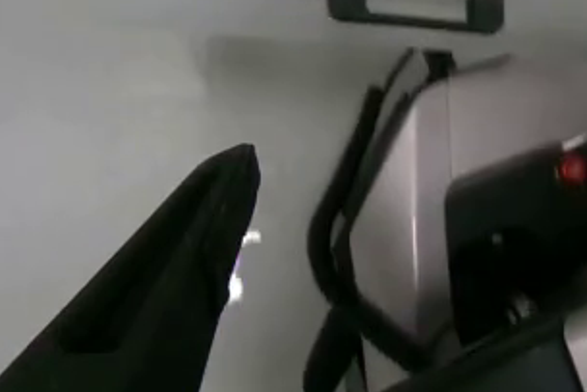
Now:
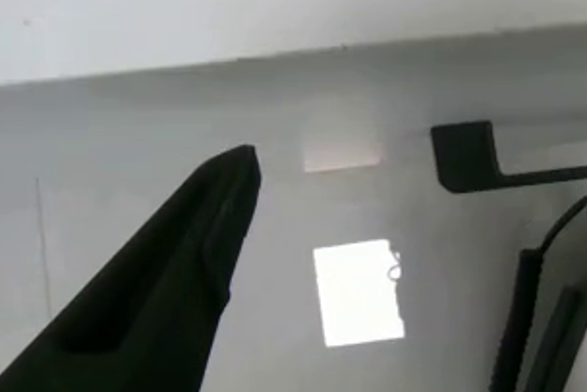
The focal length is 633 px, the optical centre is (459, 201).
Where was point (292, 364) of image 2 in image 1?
[155, 161]
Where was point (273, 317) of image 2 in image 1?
[141, 118]
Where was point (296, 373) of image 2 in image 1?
[157, 169]
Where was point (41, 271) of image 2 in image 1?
out of view
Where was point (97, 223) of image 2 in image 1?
out of view
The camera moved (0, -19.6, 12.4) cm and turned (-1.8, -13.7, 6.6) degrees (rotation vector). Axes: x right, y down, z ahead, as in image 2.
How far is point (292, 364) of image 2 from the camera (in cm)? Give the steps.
In image 1: (155, 161)
Lens distortion: small
With the camera's turn undone = (155, 161) rotated by (1.8, 13.7, -6.6) degrees = (321, 169)
Parallax in y = 169 - 364 = -195 px
Pixels from centre = 169 - 201 = -32 px
Depth = (focal length × move down - pixels from centre × move ahead) / parallax = (633 × (-19.6) - (-32) × 12.4) / (-195) = (-12406.8 - (-396.8)) / (-195) = -12010 / (-195) = 61.6 cm
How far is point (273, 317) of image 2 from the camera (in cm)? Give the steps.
In image 1: (141, 118)
Lens distortion: small
With the camera's turn undone = (141, 118) rotated by (1.8, 13.7, -6.6) degrees = (304, 131)
Parallax in y = 131 - 317 = -186 px
Pixels from centre = 131 - 201 = -70 px
Depth = (focal length × move down - pixels from centre × move ahead) / parallax = (633 × (-19.6) - (-70) × 12.4) / (-186) = (-12406.8 - (-868)) / (-186) = -11538.8 / (-186) = 62.0 cm
